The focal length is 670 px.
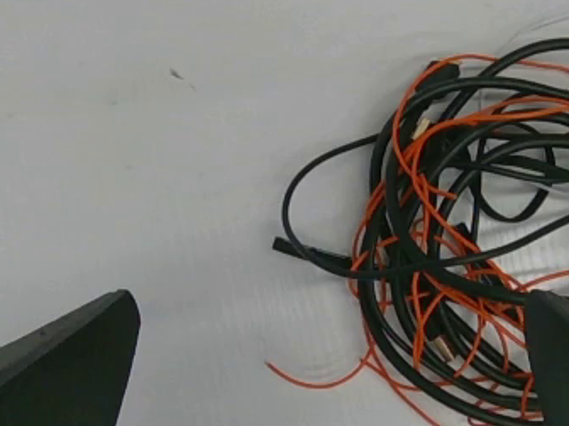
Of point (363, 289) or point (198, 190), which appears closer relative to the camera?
point (363, 289)

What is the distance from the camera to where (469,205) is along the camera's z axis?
12.19 inches

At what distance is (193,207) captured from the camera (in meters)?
0.32

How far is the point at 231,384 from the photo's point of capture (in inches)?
12.22

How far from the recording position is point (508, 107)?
1.022 ft

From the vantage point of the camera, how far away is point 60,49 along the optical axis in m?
0.34

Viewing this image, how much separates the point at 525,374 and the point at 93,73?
0.25 metres

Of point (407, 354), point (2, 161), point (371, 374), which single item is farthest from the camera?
point (2, 161)

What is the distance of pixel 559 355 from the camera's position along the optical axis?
12.4 centimetres

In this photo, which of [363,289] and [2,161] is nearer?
[363,289]

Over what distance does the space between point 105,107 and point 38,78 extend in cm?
3.7

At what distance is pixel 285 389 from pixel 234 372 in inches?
0.98

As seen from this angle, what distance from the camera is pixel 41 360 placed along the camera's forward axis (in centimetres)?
10.5

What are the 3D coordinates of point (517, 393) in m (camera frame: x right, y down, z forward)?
(0.106, 0.082, 0.292)

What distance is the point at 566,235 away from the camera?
306mm

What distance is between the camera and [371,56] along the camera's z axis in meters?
0.33

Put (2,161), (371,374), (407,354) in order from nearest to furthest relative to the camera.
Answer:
(407,354) → (371,374) → (2,161)

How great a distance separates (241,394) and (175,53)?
0.552 feet

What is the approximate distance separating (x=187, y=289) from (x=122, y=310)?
17.5cm

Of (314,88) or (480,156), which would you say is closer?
(480,156)

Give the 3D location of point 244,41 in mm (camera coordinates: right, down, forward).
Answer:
(-19, -84, 331)

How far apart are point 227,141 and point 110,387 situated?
0.20m

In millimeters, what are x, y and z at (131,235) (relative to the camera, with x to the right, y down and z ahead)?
(-73, 11, 323)
